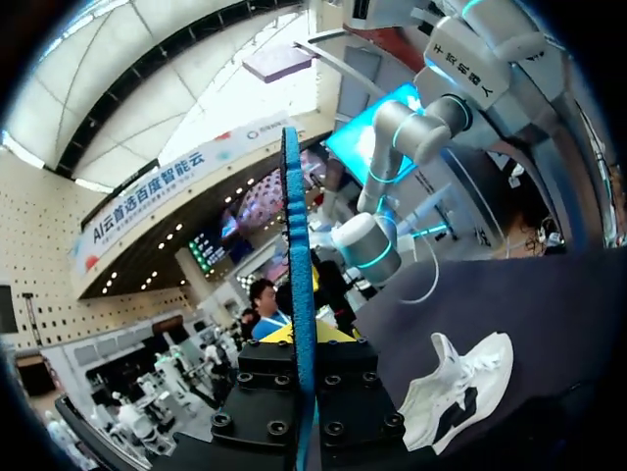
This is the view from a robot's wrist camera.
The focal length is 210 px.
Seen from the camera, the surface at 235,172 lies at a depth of 5.65 meters.
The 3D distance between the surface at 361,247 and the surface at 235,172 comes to 6.06 meters.
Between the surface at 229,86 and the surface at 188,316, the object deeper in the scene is the surface at 188,316.
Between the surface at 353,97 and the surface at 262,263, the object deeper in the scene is the surface at 262,263.
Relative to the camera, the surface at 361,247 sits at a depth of 0.46 meters.
